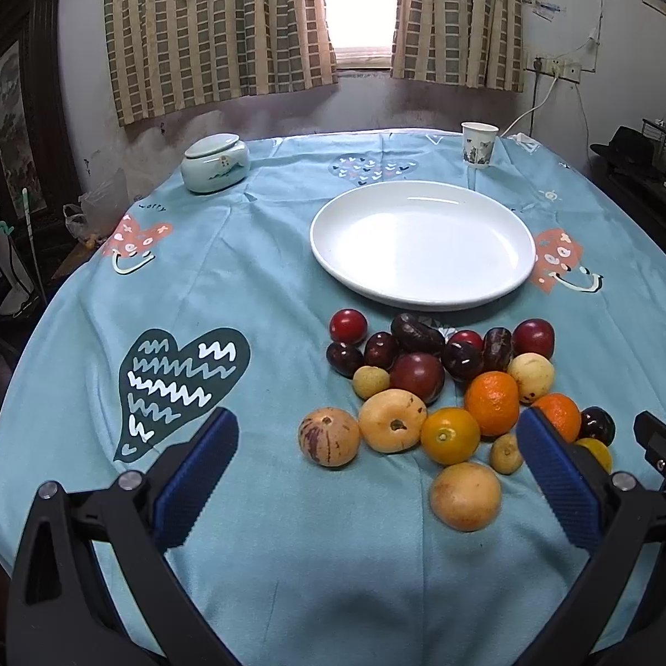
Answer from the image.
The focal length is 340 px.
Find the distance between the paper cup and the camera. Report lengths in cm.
Estimated at 56 centimeters.
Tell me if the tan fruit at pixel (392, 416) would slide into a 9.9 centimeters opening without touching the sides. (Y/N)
Y
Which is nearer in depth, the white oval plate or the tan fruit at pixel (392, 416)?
Pretty sure it's the tan fruit.
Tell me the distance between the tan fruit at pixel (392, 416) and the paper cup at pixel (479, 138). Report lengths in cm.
roughly 55 centimeters
